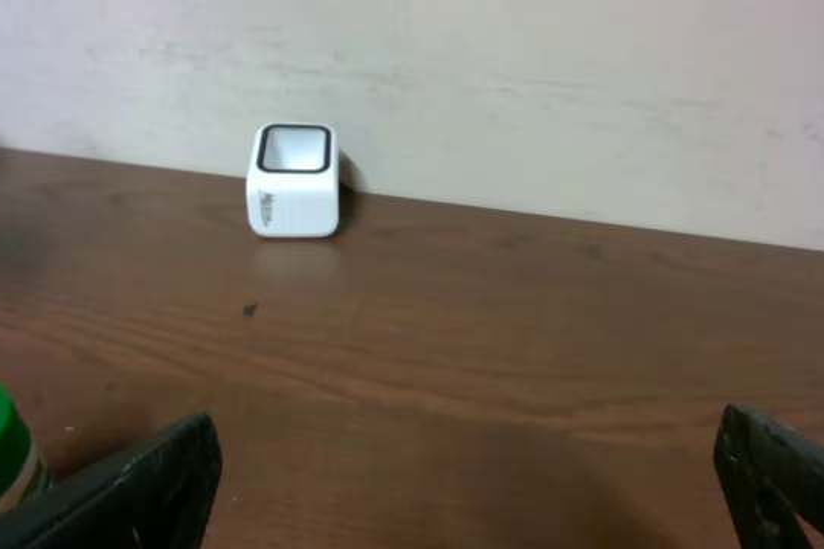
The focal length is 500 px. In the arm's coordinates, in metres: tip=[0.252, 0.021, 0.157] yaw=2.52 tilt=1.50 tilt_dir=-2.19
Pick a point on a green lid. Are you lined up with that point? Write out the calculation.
Green lid: pixel (2, 439)
Going straight down, the gripper lands: below the image
Offset right in the image ≈ -0.170 m
Offset up in the image ≈ 0.065 m
Image right, in the arm's axes = (cos(yaw), sin(yaw)) = (cos(2.52), sin(2.52)) = (-0.813, 0.582)
Image up, in the arm's axes = (-sin(yaw), cos(yaw)) = (-0.582, -0.813)
Move = offset right × image right + offset up × image up = -0.170 × (-0.813, 0.582) + 0.065 × (-0.582, -0.813) = (0.100, -0.152) m
Target = tip + move = (0.252, 0.021) + (0.100, -0.152) = (0.352, -0.131) m
Length of the move = √(0.100² + (-0.152)²) = 0.182 m
Lined up (within 0.02 m)? 0.182 ≥ 0.02, so no
